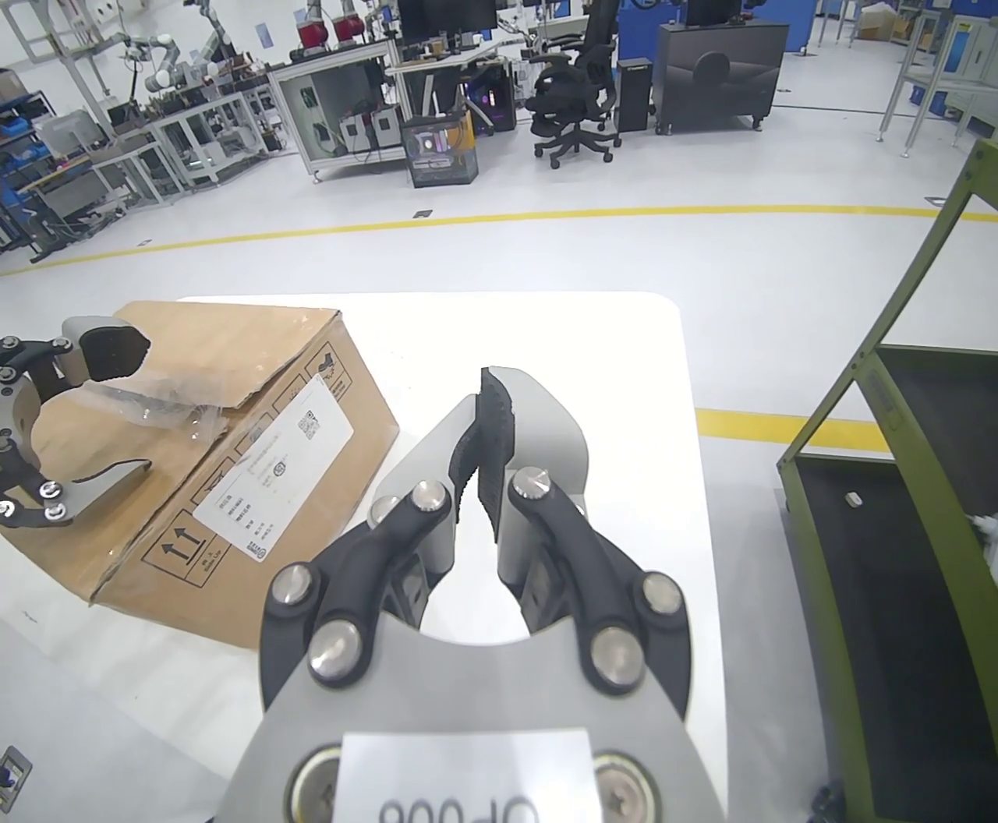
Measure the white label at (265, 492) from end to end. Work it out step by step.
True size ≈ 12.6 cm
Edges: (225, 538), (340, 409)
Size in the image = √((340 - 225)² + (538 - 409)²) = 173 px
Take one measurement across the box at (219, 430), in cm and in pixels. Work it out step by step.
True size ≈ 23.2 cm
Edges: (94, 601), (309, 308)
Size in the image = √((309 - 94)² + (601 - 308)²) = 363 px
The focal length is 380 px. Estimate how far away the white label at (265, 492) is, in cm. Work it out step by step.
Distance = focal length × true size / size in the image = 380 × 12.6 / 173 = 27.7 cm
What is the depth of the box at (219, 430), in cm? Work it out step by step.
Distance = focal length × true size / size in the image = 380 × 23.2 / 363 = 24.3 cm
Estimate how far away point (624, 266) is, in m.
1.651
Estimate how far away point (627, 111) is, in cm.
272.7
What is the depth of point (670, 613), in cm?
6.4
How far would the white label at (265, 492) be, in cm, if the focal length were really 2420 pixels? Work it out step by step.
Distance = focal length × true size / size in the image = 2420 × 12.6 / 173 = 176.3 cm
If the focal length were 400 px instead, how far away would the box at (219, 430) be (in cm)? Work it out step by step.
Distance = focal length × true size / size in the image = 400 × 23.2 / 363 = 25.6 cm
